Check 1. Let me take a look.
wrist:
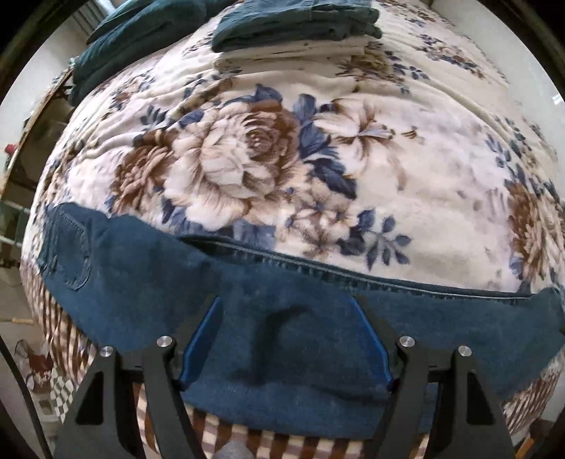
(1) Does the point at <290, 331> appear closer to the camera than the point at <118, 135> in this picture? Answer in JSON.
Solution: {"value": true}
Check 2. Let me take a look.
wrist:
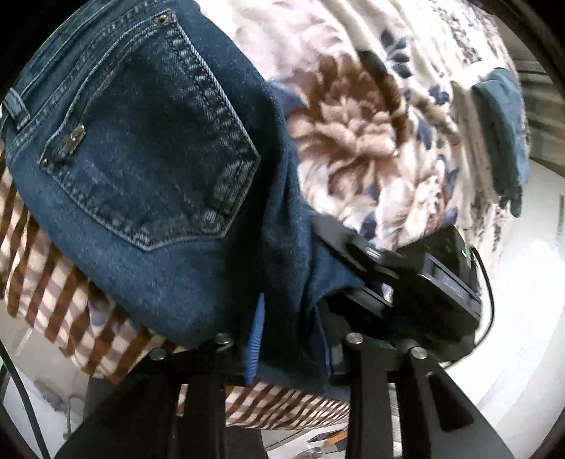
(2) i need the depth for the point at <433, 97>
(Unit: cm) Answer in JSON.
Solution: {"value_cm": 20.5}
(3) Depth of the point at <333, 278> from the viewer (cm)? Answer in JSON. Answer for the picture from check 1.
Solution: {"value_cm": 16.5}
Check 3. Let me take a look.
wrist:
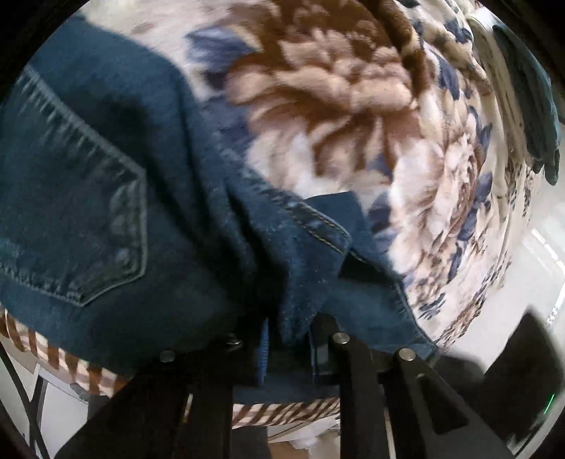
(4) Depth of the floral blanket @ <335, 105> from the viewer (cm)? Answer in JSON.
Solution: {"value_cm": 10.4}
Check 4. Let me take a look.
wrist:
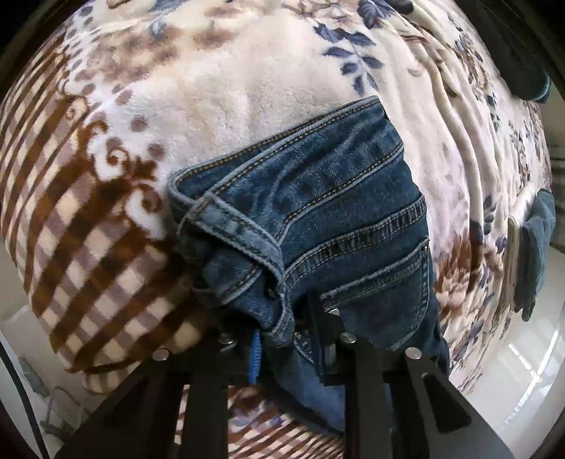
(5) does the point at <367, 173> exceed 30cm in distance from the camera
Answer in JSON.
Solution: {"value": false}
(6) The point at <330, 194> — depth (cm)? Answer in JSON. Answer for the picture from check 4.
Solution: {"value_cm": 12.7}
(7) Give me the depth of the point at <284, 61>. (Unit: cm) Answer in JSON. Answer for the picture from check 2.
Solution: {"value_cm": 13.6}
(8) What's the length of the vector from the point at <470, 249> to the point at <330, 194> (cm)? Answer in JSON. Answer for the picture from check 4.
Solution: {"value_cm": 28.8}
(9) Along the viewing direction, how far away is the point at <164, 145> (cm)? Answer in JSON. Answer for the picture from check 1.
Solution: {"value_cm": 25.8}
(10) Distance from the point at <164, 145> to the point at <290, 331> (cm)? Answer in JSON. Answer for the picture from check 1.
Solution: {"value_cm": 28.2}
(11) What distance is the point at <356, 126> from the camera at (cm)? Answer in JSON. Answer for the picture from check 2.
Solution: {"value_cm": 17.9}
